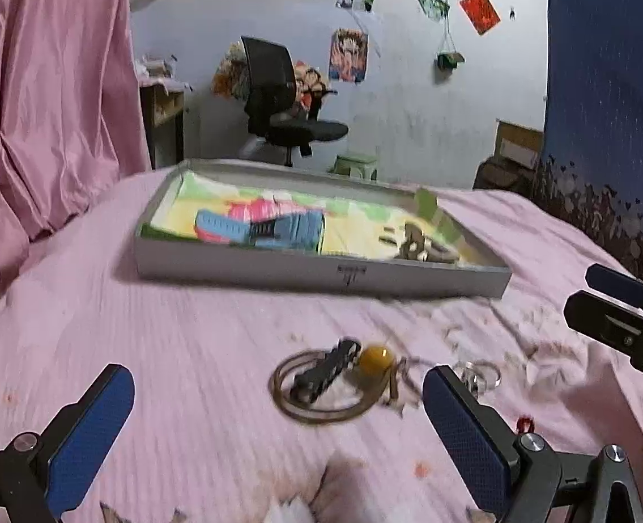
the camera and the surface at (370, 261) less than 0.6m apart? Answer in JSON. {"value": true}
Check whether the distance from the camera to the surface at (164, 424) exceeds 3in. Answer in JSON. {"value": true}
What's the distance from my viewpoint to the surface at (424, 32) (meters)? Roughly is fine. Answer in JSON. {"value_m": 2.02}
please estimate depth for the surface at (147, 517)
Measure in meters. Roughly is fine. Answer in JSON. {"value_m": 0.09}
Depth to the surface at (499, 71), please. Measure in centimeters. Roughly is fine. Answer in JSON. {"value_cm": 228}
